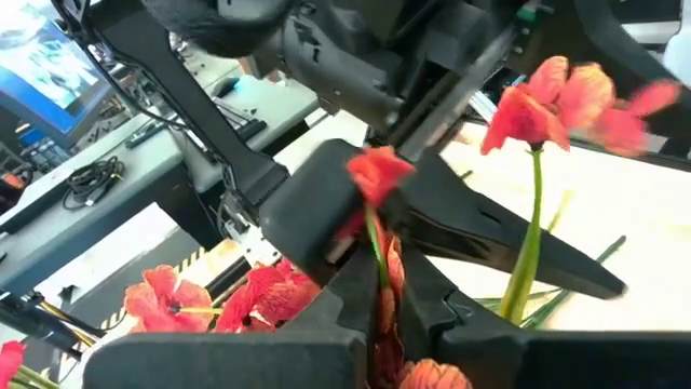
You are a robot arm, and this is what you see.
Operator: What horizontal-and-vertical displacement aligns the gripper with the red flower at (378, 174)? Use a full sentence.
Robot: The lateral and vertical move bringing the gripper in line with the red flower at (378, 174) is 2 mm left and 27 mm up.
